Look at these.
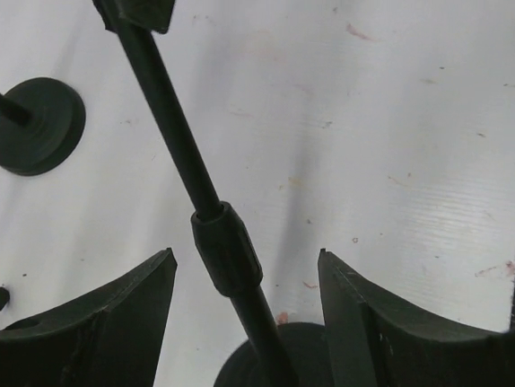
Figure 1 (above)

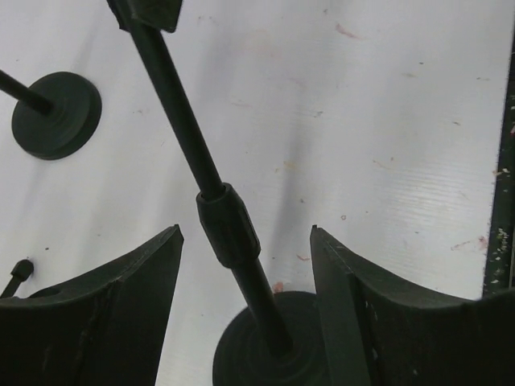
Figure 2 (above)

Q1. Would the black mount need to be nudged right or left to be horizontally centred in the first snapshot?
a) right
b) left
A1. a

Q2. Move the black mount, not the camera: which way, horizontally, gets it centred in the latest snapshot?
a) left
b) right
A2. b

